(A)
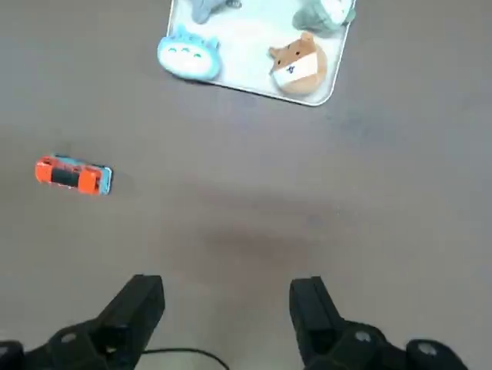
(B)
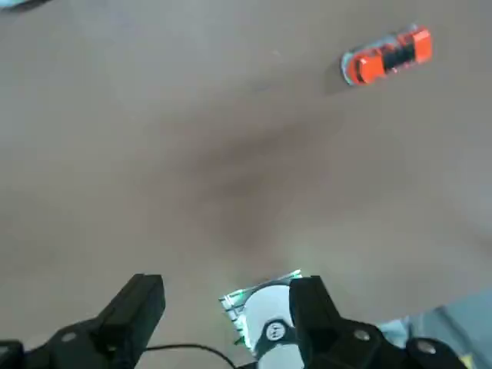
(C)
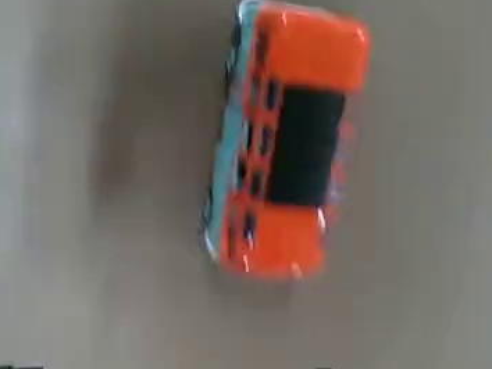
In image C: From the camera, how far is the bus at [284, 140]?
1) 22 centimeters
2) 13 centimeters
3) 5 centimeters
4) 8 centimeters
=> 1
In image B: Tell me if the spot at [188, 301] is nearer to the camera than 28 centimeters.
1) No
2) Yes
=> 1
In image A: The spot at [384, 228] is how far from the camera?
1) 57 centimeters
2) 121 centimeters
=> 1
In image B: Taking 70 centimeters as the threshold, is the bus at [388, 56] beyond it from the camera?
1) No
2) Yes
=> 1
